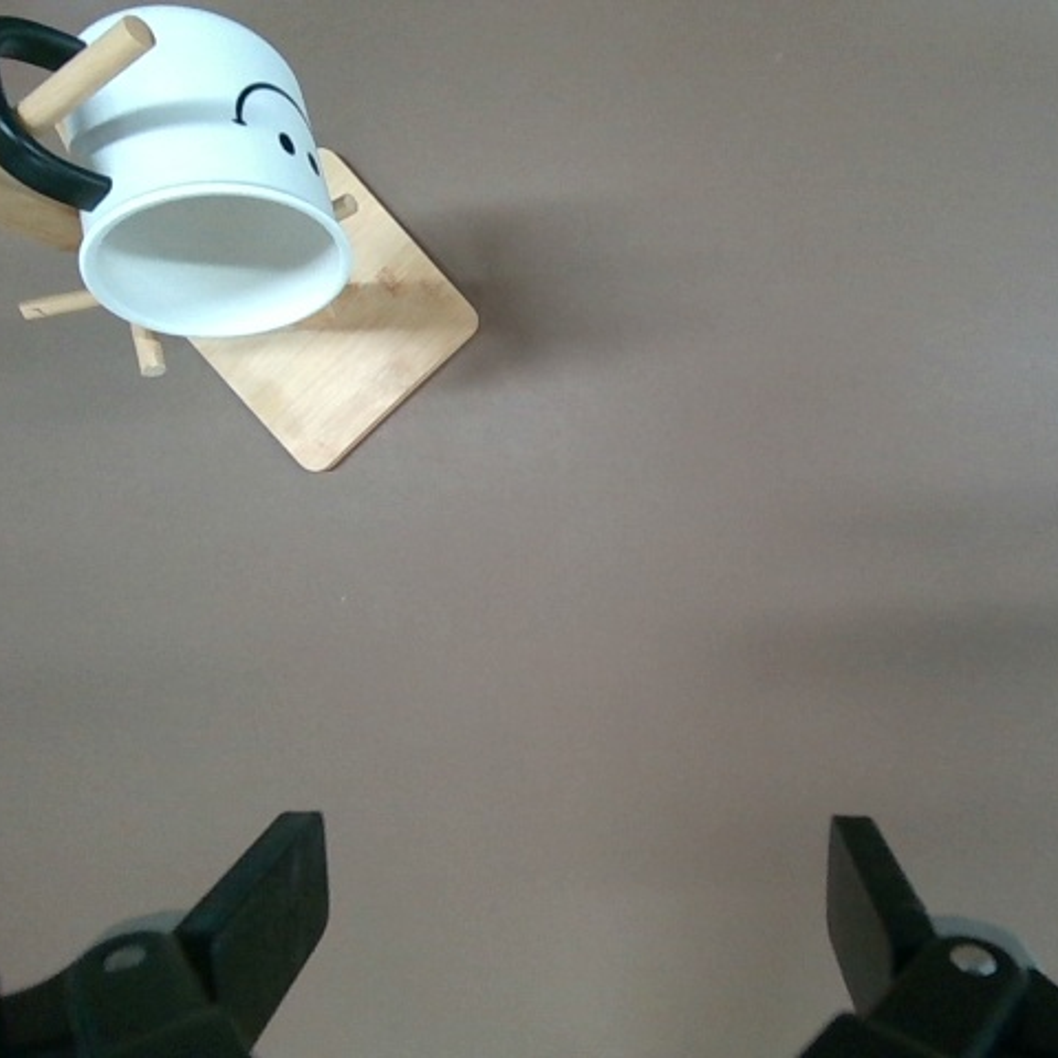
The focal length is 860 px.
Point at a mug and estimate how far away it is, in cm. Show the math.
Location: (190, 175)
Edge pixels: (56, 197), (308, 117)
Span in the image = √((308 - 56)² + (197 - 117)²) = 264 px
Real span ≈ 9.3 cm
Depth = focal length × real span / span in the image = 860 × 9.3 / 264 = 30.3 cm
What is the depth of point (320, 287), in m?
0.37
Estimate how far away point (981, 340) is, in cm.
56.5
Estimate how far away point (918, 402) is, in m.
0.57
